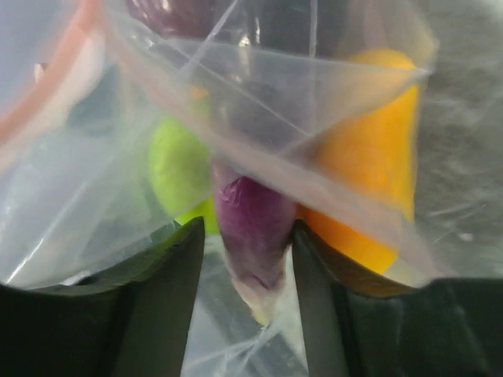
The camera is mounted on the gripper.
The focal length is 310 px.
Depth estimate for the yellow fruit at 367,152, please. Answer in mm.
133 mm

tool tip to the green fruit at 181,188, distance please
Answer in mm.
43 mm

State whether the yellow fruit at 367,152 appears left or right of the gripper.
right

